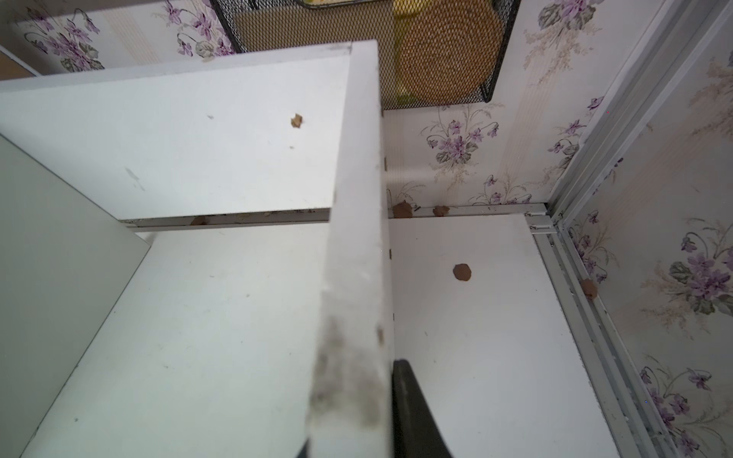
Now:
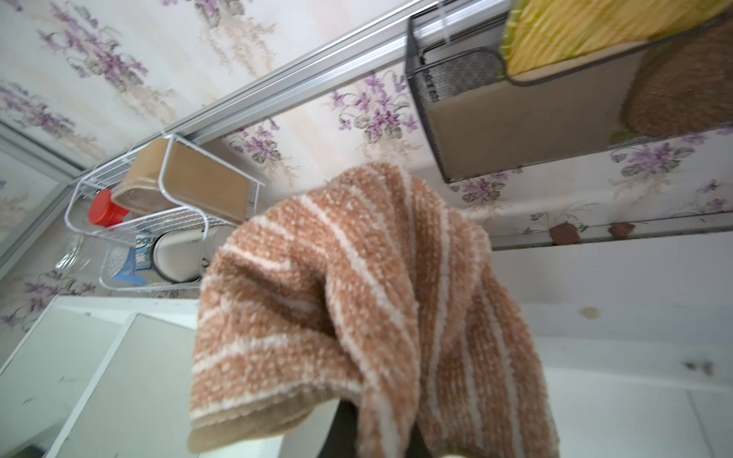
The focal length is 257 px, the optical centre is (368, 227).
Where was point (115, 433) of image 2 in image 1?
out of view
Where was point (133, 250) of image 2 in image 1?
out of view
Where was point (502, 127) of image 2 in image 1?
hidden
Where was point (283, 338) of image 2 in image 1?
moved
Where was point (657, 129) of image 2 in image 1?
[424, 93]
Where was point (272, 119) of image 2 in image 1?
[87, 15]
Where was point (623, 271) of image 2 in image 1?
[433, 239]
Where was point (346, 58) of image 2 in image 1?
out of view
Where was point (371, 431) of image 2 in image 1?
moved
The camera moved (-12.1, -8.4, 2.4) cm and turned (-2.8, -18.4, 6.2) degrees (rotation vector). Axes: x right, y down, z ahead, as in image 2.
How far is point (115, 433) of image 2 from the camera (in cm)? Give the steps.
Match in image 1: out of view, so can't triangulate
Depth by eye ≈ 18.7 cm
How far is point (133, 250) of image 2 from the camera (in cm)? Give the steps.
Match in image 1: out of view, so can't triangulate
Depth by eye ≈ 45.2 cm
